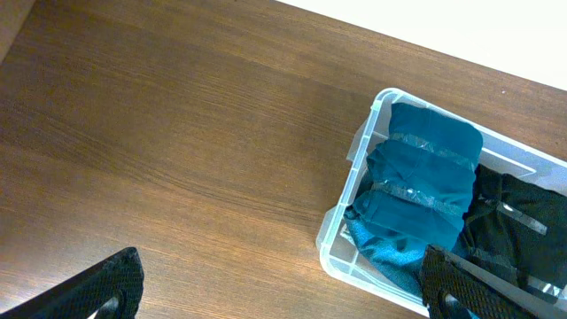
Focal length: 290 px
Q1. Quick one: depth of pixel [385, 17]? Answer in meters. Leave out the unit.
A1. 0.545

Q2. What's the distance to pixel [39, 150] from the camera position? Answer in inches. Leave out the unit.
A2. 19.0

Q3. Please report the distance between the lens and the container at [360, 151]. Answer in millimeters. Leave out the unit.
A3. 403

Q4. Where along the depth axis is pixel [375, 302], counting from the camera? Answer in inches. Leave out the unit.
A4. 19.1

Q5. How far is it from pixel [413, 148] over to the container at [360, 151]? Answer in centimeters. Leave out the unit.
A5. 7.3

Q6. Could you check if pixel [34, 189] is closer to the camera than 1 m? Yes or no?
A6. yes

